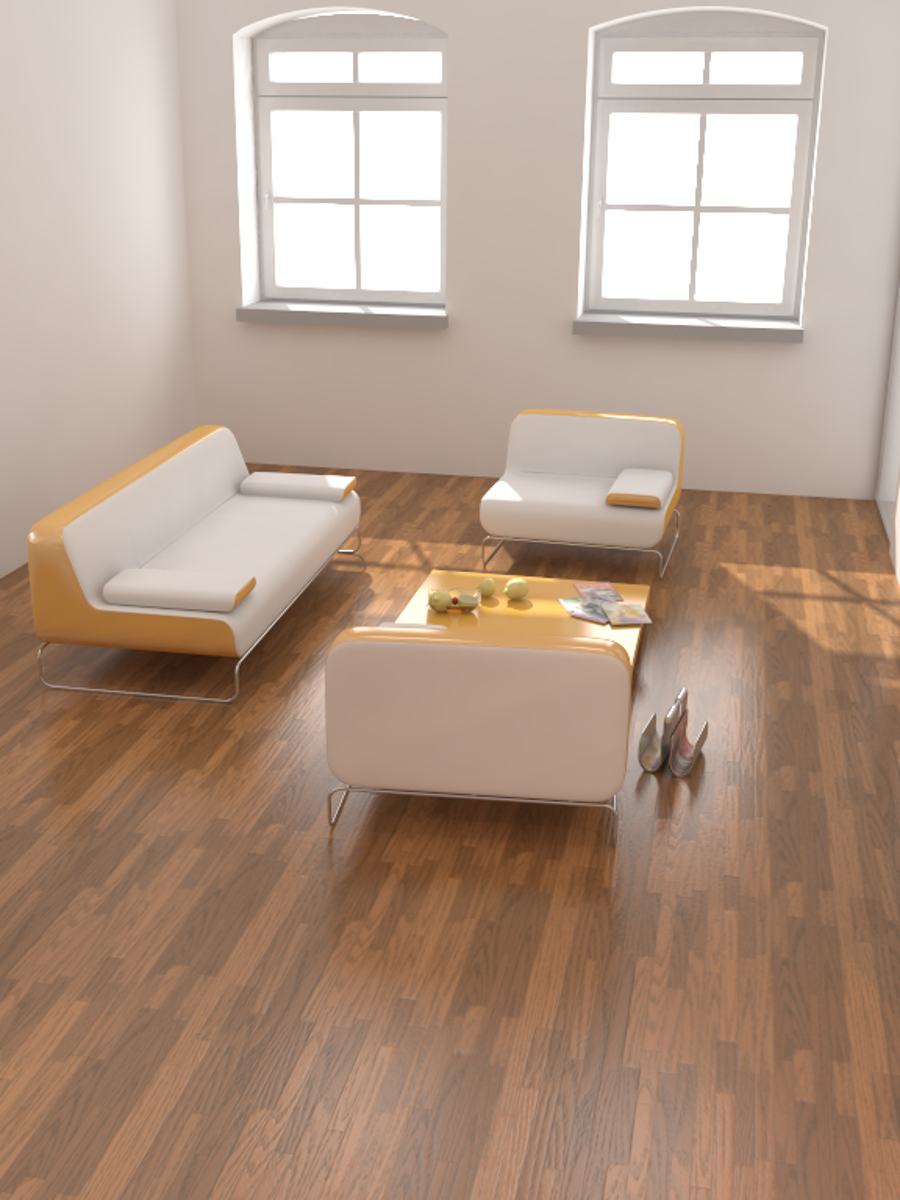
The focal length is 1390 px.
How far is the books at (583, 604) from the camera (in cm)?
597.3
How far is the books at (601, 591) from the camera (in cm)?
612.6
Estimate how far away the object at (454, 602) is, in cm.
590.6
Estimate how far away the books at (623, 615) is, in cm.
583.0
